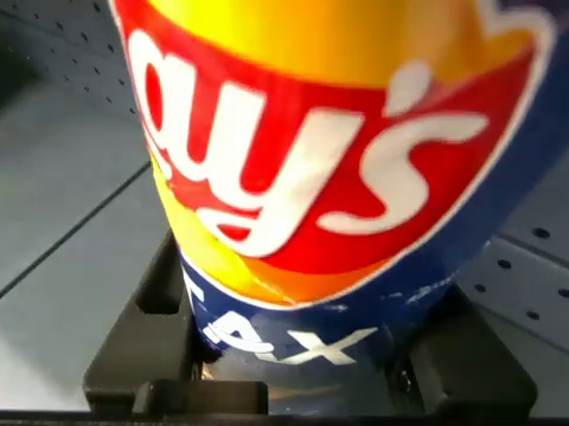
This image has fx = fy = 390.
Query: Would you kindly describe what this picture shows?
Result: A black gripper is around a blue, yellow and red Lay's Stax can, with grey metal shelving with small holes behind it.
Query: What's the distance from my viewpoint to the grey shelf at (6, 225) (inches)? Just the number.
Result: 8.7
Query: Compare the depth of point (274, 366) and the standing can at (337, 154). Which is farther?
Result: point (274, 366)
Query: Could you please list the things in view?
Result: A chip can, black gripper jaws, a grey metal shelf
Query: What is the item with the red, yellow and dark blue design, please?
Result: A Lay's Stax chip can
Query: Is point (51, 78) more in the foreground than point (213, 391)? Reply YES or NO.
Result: NO.
